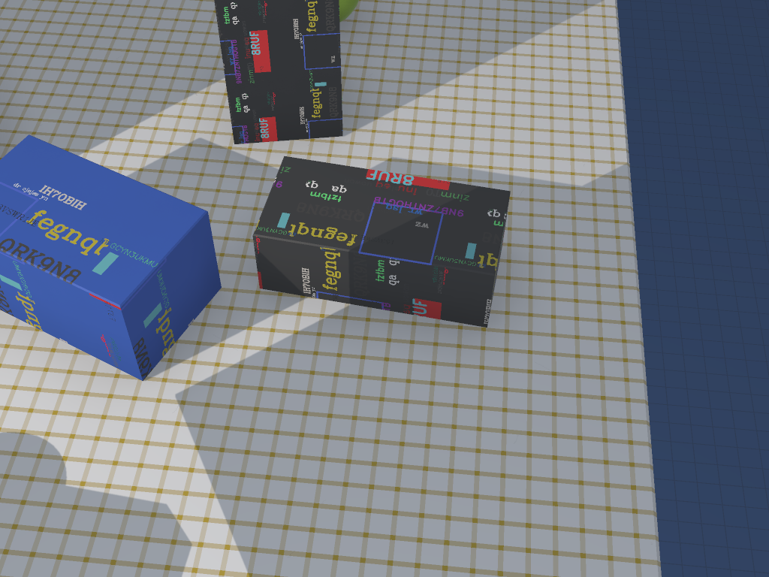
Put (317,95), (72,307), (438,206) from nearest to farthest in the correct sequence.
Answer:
1. (72,307)
2. (438,206)
3. (317,95)

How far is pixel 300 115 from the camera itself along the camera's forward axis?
66.2cm

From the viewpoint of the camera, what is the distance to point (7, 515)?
505 millimetres

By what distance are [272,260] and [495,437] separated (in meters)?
0.157

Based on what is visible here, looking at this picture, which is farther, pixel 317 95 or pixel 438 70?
pixel 438 70

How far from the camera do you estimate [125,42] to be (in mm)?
742

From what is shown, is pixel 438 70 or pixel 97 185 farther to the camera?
pixel 438 70

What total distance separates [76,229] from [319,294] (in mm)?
139

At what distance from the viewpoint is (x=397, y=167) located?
0.663 meters

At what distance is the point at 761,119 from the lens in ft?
5.596

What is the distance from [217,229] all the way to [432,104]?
0.588 feet

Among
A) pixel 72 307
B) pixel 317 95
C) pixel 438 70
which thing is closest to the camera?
pixel 72 307

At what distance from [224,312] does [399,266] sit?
10.8 centimetres

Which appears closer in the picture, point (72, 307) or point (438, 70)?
point (72, 307)

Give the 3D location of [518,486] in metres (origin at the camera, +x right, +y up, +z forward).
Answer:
(0.068, -0.100, 0.518)

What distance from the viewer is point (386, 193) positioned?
58.2cm

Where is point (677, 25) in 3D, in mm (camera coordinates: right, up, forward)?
(533, 478, 1866)

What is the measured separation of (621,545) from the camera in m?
0.498

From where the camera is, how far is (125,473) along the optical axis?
520mm

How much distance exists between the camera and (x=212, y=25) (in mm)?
755

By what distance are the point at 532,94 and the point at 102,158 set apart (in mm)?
294

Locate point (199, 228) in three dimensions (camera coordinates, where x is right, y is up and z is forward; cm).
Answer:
(-9.9, 3.2, 54.6)

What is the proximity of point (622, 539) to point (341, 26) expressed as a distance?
0.433 meters
